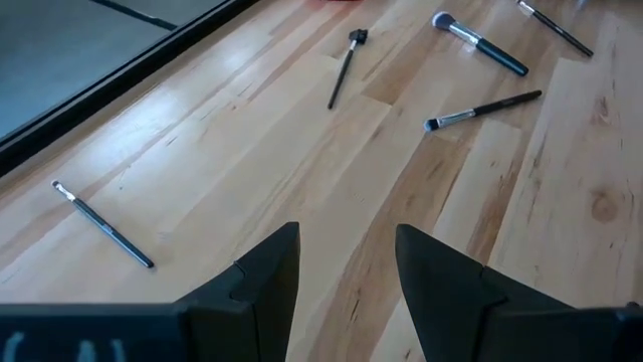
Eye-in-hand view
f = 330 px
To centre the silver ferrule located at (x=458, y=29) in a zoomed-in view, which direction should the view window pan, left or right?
Right.
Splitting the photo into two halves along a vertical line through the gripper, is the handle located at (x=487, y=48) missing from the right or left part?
Left.
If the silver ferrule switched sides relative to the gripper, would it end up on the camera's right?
No.
